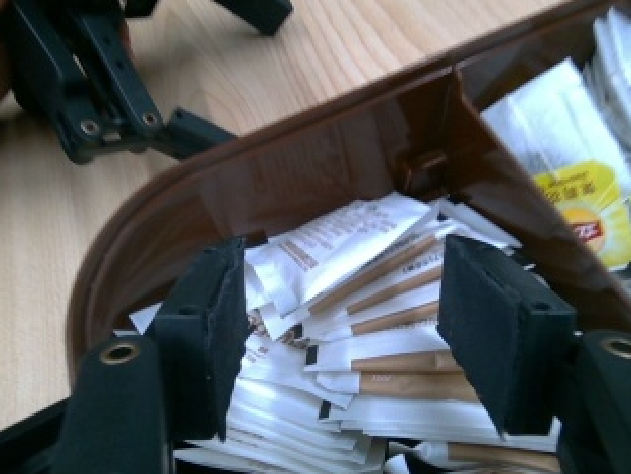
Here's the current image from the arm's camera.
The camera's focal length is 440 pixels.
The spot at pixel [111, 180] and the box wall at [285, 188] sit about 11.4 centimeters from each other.
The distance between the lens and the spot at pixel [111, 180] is 21.4 centimeters.
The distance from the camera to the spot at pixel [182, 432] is 6.8 centimeters.
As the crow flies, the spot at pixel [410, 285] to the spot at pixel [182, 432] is 7.6 centimeters.
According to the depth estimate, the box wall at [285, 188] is 14.5 centimeters from the camera.
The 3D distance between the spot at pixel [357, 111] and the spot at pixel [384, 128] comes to 1.3 centimeters.
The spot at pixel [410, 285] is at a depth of 12.5 centimeters.
